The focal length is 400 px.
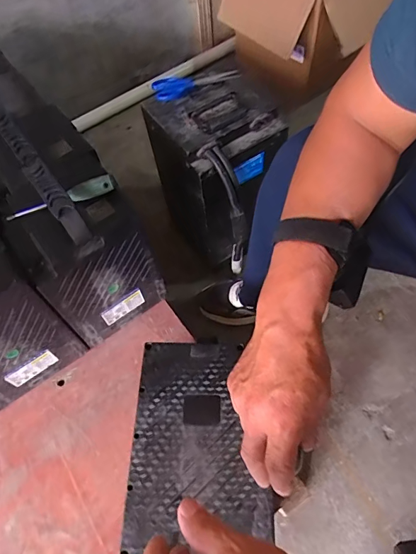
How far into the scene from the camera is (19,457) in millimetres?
660

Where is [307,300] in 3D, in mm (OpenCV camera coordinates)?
(85, 20, 346)

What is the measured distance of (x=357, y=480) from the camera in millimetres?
710

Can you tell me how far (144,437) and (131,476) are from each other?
0.153 ft

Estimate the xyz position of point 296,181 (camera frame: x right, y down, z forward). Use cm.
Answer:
(8.5, -9.2, 38.9)

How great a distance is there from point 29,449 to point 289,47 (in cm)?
113.1

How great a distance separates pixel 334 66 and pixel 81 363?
1.033m

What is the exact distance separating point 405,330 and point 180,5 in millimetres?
1075

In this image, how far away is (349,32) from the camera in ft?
3.298

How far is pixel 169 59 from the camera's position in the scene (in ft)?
4.110

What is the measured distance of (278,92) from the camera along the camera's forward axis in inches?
45.02

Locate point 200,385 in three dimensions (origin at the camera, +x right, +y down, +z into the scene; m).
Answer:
(-0.010, 0.148, 0.549)

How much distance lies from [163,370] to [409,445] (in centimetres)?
48.2

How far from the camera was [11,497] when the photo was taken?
63.1cm

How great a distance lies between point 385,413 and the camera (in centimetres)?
75.3

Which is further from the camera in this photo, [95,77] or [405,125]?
[95,77]

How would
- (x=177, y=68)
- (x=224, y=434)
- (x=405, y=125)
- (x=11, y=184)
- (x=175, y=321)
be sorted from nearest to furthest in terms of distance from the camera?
(x=405, y=125) < (x=224, y=434) < (x=11, y=184) < (x=175, y=321) < (x=177, y=68)

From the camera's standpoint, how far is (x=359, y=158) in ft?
1.171

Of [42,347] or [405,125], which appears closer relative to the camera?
[405,125]

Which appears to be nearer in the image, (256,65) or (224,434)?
(224,434)

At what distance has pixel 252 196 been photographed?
0.775m

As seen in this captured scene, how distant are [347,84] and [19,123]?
0.544 meters

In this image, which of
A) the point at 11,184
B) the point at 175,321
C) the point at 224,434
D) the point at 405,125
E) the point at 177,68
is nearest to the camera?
the point at 405,125
